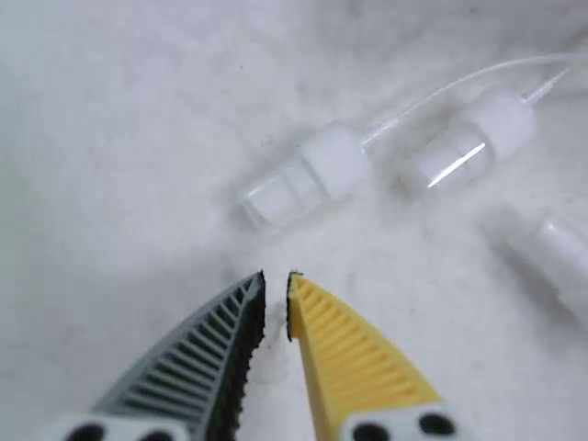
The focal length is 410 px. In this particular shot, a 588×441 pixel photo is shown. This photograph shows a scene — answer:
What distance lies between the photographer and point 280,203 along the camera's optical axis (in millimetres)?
149

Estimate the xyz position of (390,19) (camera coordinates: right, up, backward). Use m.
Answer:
(0.037, 0.079, -0.162)

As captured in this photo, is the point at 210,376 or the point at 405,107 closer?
the point at 210,376

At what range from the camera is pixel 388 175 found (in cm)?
15.2

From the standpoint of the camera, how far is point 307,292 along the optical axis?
0.125 metres

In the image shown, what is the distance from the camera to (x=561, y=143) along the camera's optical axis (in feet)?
0.500

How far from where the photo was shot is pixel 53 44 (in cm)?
16.3

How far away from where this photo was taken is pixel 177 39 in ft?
0.533

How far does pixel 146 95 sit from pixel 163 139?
19mm

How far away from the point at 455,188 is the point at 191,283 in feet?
0.329

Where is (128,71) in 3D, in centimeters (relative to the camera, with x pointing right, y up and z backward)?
(-6.5, 5.8, -16.1)

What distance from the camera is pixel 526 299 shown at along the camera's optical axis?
5.64 inches

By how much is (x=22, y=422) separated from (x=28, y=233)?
6.6 cm

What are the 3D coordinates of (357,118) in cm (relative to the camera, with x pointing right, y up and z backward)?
(2.3, 3.9, -15.6)

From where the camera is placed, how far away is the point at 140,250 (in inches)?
5.88

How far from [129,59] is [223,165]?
0.188ft

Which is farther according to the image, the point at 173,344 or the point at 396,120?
the point at 396,120

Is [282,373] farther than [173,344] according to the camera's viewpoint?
Yes

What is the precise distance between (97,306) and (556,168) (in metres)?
0.171

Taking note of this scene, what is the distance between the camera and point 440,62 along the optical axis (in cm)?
15.9

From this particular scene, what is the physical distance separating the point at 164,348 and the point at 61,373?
75mm
